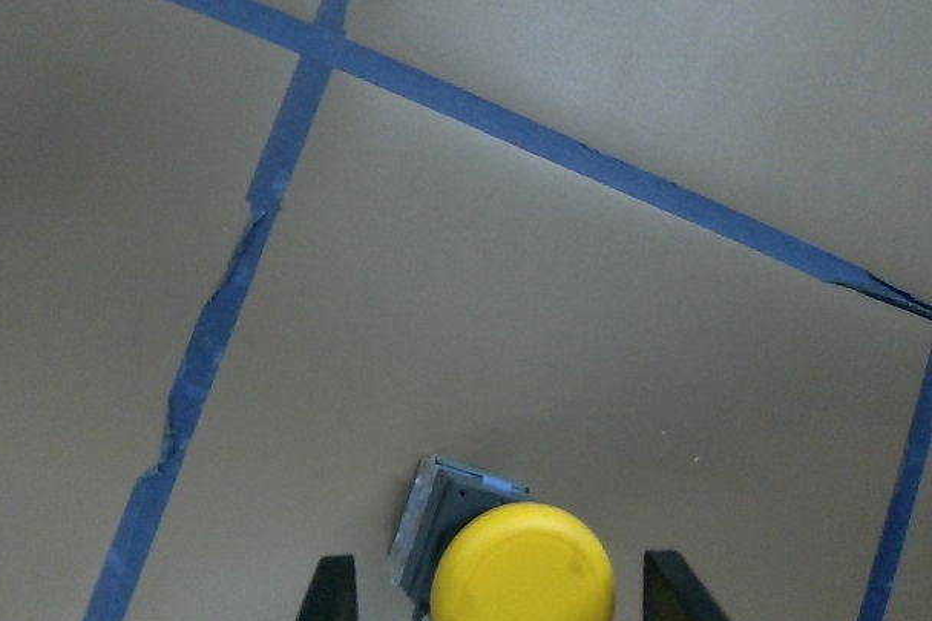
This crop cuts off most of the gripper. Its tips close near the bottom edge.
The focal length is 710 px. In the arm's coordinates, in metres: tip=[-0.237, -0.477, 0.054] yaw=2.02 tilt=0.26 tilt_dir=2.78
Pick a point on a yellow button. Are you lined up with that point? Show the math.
Yellow button: pixel (521, 597)
Where the gripper would land: (498, 593)
Gap right in the picture ≈ 0.002 m
Gap up in the picture ≈ 0.004 m
Picture right, in the arm's axes = (cos(yaw), sin(yaw)) = (cos(2.02), sin(2.02)) = (-0.434, 0.901)
Picture up, in the arm's axes = (-sin(yaw), cos(yaw)) = (-0.901, -0.434)
Move = gap right × picture right + gap up × picture up = 0.002 × (-0.434, 0.901) + 0.004 × (-0.901, -0.434) = (-0.004, 0.000) m
New position = tip + move = (-0.237, -0.477) + (-0.004, 0.000) = (-0.241, -0.477) m
Length of the move = √((-0.004)² + 0.000²) = 0.004 m
Lined up (within 0.02 m)? 0.004 < 0.02, so yes
